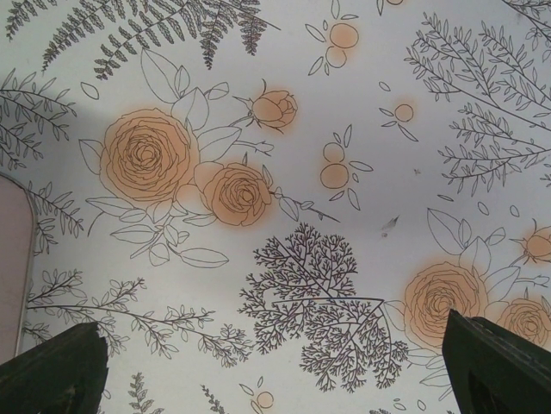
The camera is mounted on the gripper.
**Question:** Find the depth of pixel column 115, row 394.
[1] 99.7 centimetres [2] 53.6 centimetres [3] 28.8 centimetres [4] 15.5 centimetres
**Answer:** 4

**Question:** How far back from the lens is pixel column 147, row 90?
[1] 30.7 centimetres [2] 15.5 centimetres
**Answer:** 2

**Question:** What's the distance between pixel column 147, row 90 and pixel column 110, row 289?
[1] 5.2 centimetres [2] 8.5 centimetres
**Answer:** 2

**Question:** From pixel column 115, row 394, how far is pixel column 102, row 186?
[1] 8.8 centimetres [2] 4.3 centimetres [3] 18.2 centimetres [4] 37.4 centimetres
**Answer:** 1

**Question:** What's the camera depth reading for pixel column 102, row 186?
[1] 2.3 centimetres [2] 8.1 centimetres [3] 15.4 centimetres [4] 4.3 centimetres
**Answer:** 3

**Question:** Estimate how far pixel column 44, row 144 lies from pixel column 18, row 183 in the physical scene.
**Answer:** 1.9 centimetres

